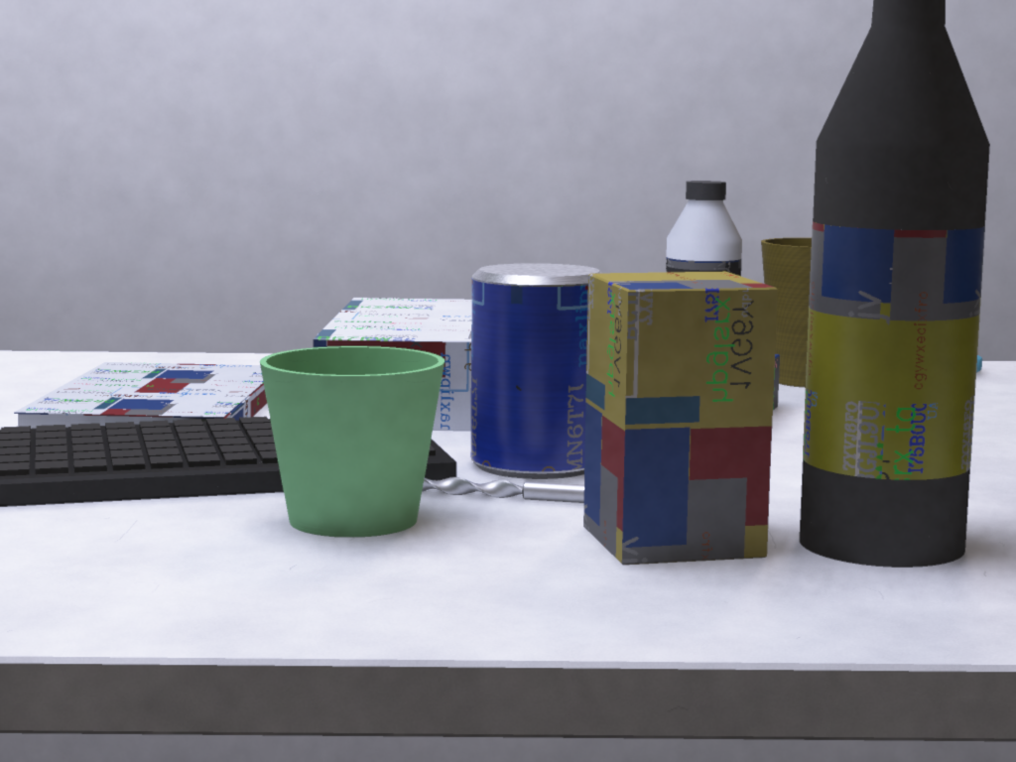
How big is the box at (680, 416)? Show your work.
Real size ≈ 13.1 cm
Edge pixels: (677, 562), (683, 272)
Size in pixels = sqrt((683 - 677)^2 + (562 - 272)^2) = 290 px
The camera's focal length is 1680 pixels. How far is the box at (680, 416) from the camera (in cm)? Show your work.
Depth = focal length * real size / size in pixels = 1680 * 13.1 / 290 = 75.9 cm
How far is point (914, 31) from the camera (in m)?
0.73
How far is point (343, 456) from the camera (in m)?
0.77
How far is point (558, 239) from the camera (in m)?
1.64
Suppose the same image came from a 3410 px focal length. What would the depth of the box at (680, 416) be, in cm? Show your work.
Depth = focal length * real size / size in pixels = 3410 * 13.1 / 290 = 154.0 cm
